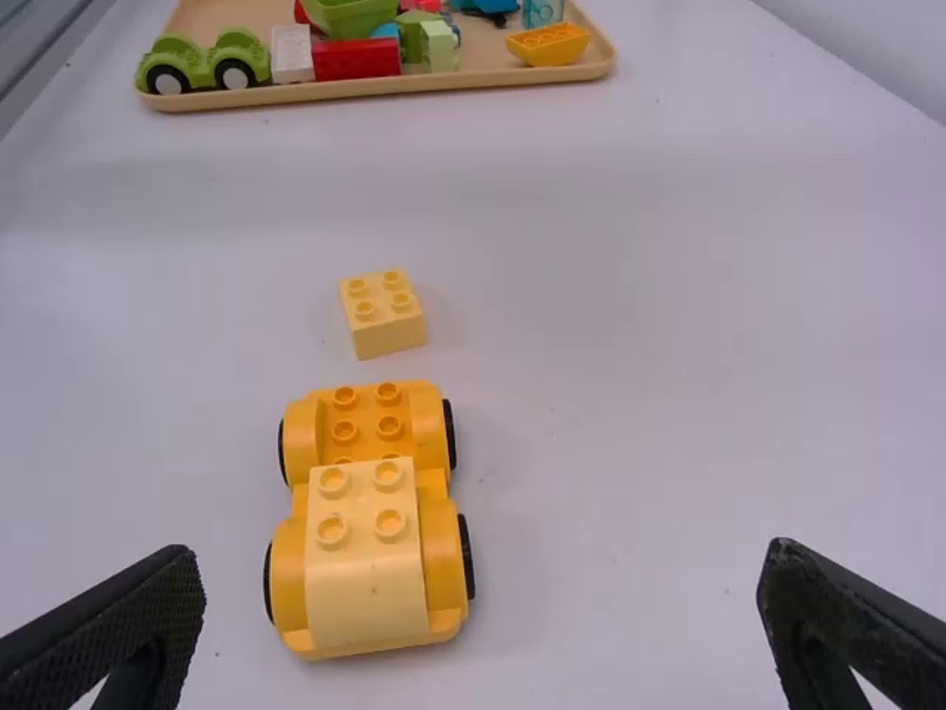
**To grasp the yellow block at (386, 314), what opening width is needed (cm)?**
3 cm

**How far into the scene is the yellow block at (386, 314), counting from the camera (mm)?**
254 mm

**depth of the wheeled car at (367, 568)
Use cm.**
16 cm

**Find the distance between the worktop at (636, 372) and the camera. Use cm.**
26 cm

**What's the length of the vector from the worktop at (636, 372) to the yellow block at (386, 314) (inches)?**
4 in

